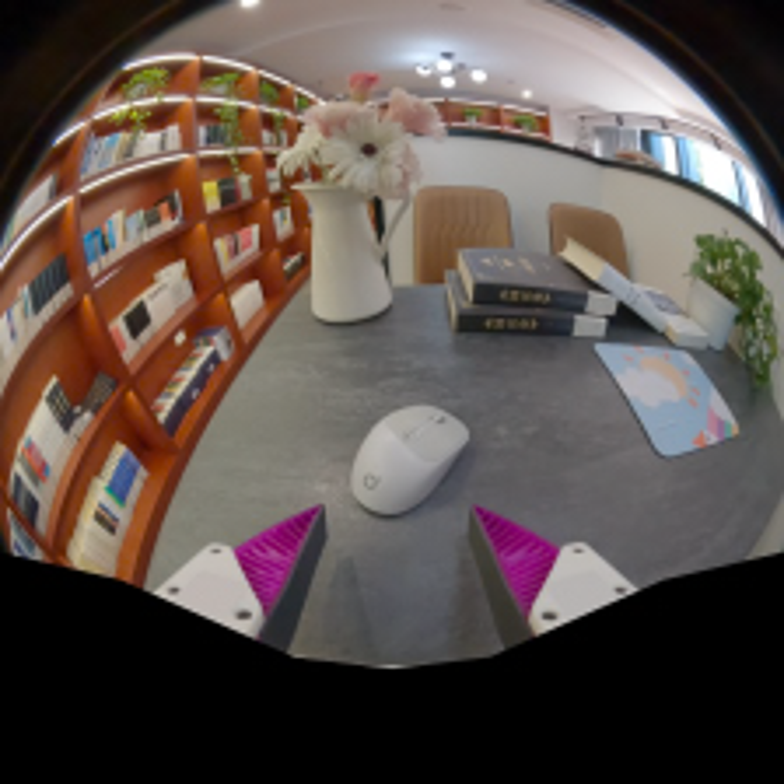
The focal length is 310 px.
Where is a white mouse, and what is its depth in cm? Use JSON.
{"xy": [400, 460], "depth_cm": 21.2}
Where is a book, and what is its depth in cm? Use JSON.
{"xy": [463, 316], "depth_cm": 38.4}
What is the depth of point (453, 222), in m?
1.112
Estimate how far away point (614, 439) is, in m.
0.244
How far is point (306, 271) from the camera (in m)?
2.760
